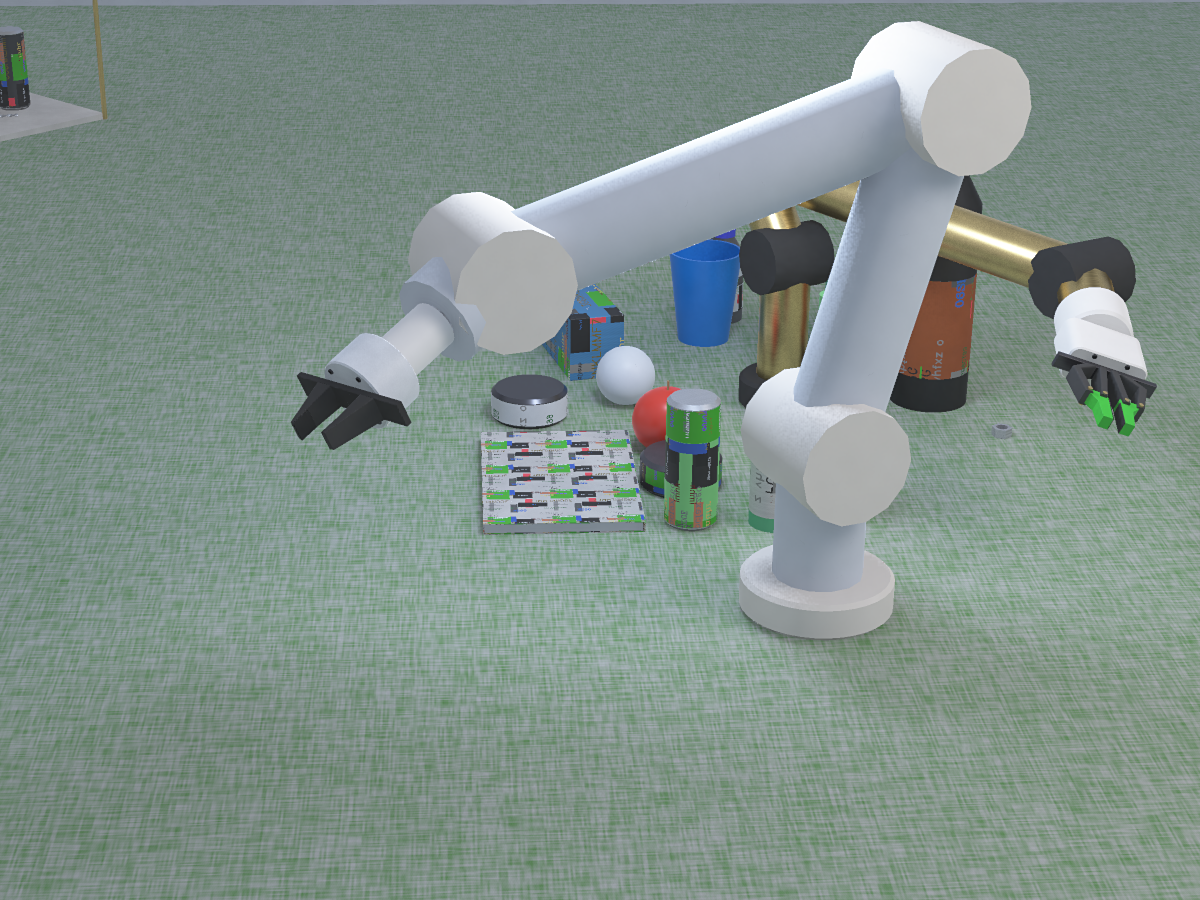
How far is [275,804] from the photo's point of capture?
1.61 metres

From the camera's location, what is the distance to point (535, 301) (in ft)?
5.63

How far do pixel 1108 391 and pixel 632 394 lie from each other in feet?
1.91

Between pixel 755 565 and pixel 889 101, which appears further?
pixel 755 565

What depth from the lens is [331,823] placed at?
158.4 cm

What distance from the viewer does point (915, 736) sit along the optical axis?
67.30 inches

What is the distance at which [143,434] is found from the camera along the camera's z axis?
2277 mm

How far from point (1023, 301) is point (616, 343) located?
603 mm

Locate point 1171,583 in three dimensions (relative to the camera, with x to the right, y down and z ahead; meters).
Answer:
(0.538, 0.126, 1.969)

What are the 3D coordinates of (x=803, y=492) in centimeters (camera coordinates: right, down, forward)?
(17.5, 3.7, 179.8)

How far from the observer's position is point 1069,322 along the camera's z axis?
199.1 centimetres

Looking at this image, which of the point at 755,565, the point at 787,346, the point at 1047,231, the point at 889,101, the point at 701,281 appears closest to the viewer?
the point at 889,101

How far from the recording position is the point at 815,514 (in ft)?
5.96

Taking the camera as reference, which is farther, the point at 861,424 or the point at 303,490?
the point at 303,490

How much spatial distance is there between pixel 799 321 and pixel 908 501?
11.16 inches

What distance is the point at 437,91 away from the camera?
3.74m

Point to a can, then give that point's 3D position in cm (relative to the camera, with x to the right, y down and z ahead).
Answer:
(692, 459), at (9.0, 0.9, 202.9)

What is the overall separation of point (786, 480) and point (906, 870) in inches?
16.12
